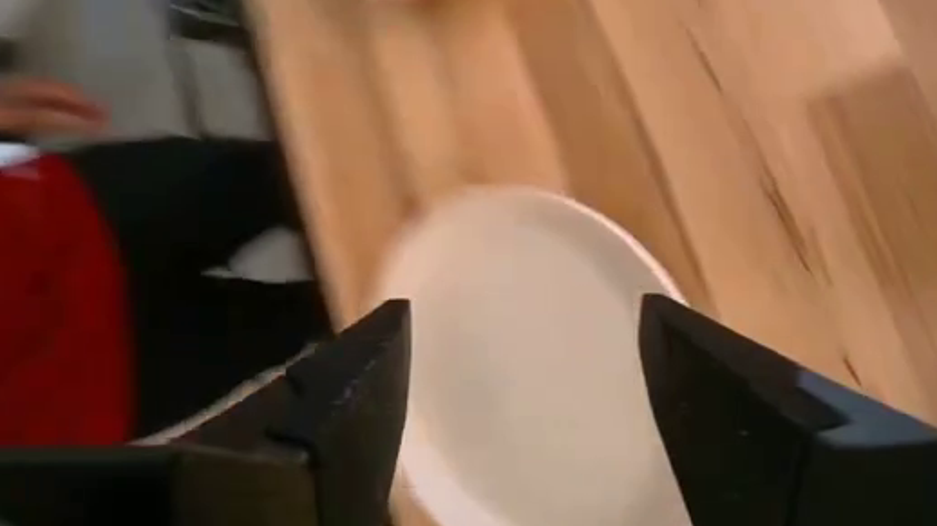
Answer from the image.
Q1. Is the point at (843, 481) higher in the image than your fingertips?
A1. nope

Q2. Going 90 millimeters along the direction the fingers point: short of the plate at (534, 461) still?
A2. yep

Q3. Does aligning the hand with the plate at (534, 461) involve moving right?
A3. yep

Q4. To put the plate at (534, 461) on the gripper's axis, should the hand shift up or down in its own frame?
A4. down

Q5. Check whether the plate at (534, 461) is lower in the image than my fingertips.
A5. yep

